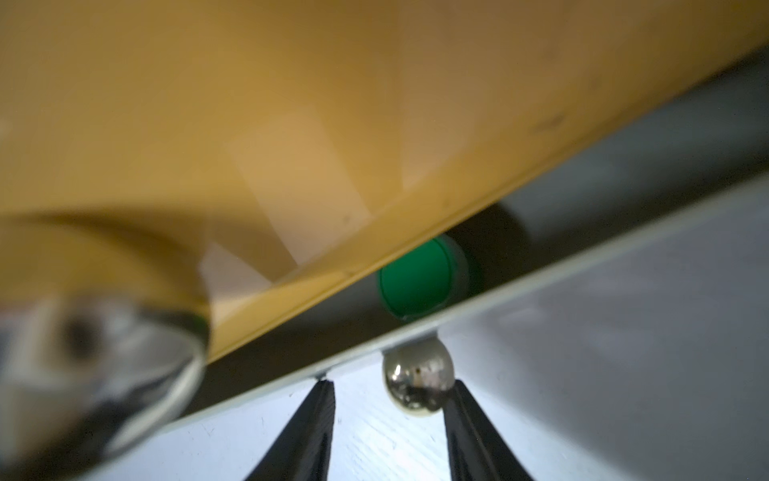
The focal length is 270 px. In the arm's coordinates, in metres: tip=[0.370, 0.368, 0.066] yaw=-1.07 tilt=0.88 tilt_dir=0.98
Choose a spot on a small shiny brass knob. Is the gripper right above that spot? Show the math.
Small shiny brass knob: at (412, 381)
Where the gripper would land: (387, 391)
Gap right in the image ~ 0.011 m
Gap up in the image ~ 0.004 m
Image right, in the arm's axes = (cos(yaw), sin(yaw)) = (cos(-1.07), sin(-1.07)) = (0.480, -0.877)
Image up, in the arm's axes = (-sin(yaw), cos(yaw)) = (0.877, 0.480)
Move = gap right * image right + gap up * image up = 0.011 * (0.480, -0.877) + 0.004 * (0.877, 0.480) = (0.009, -0.008) m
Goal = tip + move = (0.370, 0.368) + (0.009, -0.008) = (0.379, 0.360) m
Distance to move = sqrt(0.009**2 + (-0.008)**2) = 0.012 m
Lined up (within 0.02 m)? 0.012 < 0.02, so yes
